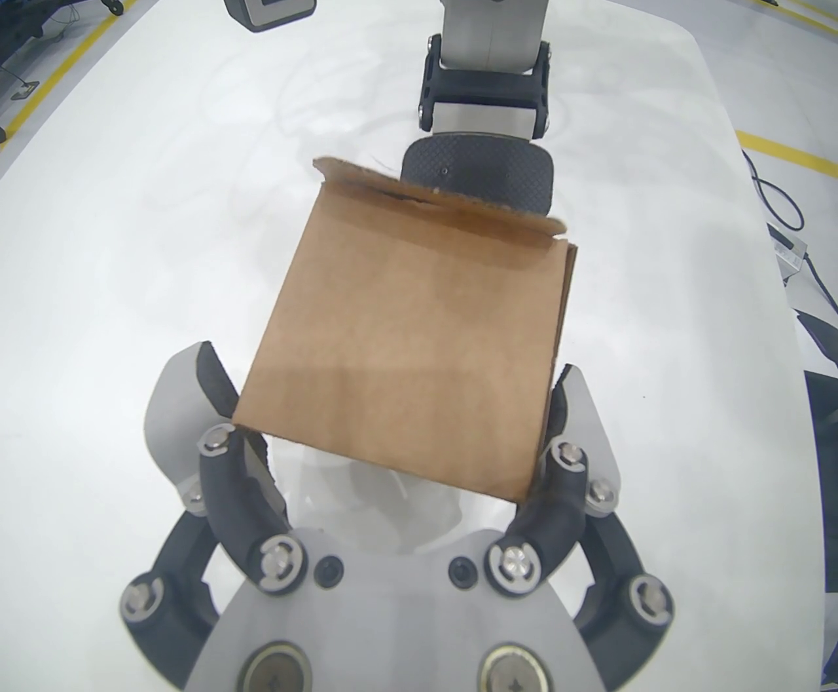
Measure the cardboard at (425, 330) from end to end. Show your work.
Actual span ~ 8.4 cm
Opposite edges: (281, 291), (553, 366)
Span in the image = sqrt((553 - 281)**2 + (366 - 291)**2) = 282 px
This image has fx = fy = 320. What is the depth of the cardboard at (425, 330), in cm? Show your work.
Distance = focal length * actual span / span in the image = 320 * 8.4 / 282 = 9.5 cm
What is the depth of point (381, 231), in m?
0.10
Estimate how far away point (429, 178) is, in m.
0.13
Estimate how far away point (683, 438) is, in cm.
16.6
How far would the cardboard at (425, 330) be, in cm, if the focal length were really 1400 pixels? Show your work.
Distance = focal length * actual span / span in the image = 1400 * 8.4 / 282 = 41.7 cm
